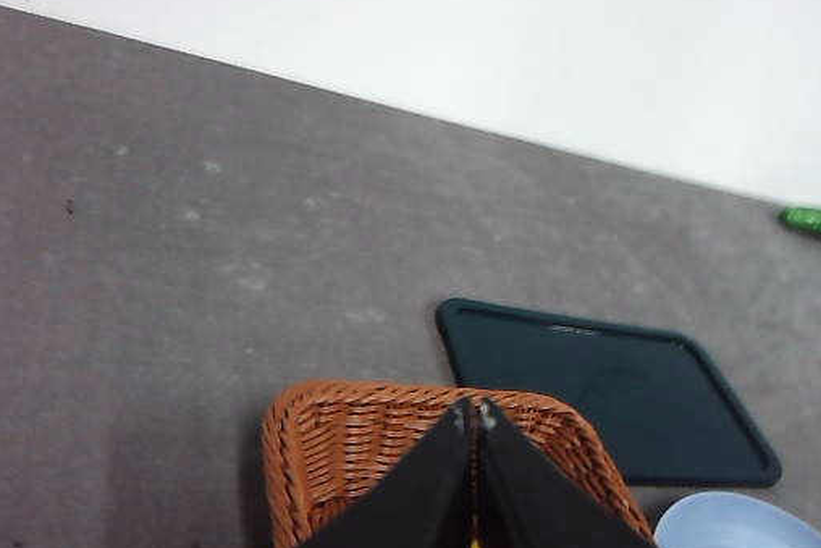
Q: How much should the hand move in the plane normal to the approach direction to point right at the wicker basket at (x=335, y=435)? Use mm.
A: Left 72 millimeters, down 139 millimeters.
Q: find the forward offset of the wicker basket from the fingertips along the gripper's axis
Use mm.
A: 211 millimeters.
